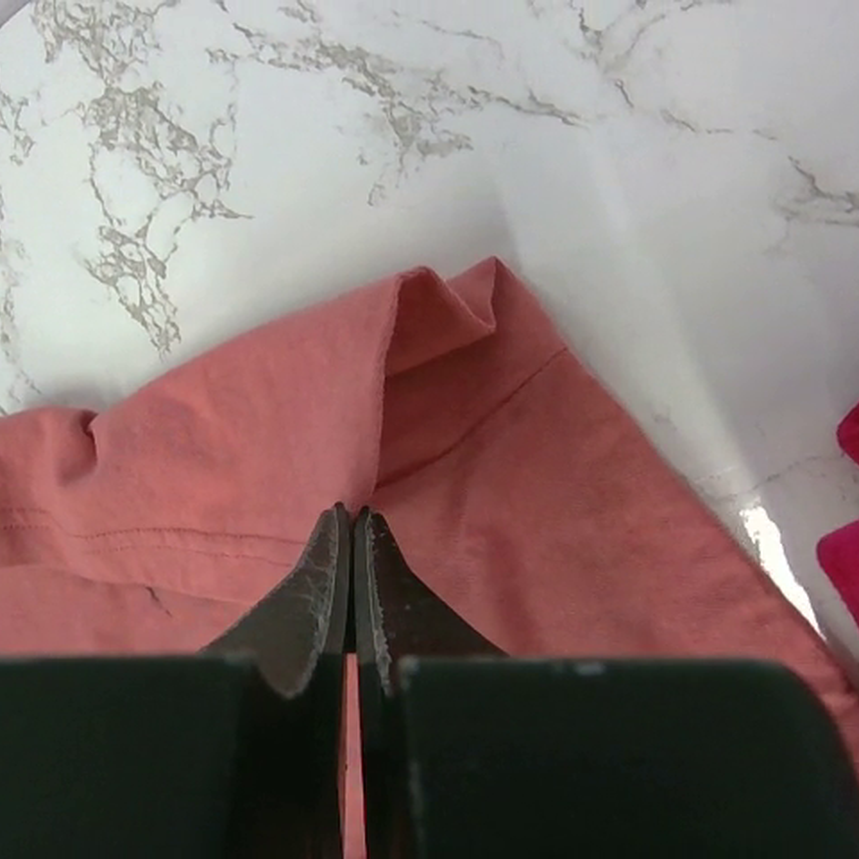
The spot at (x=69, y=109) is 0 millimetres above the work surface.
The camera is 196 millimetres above the work surface.
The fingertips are 60 millimetres off the work surface.
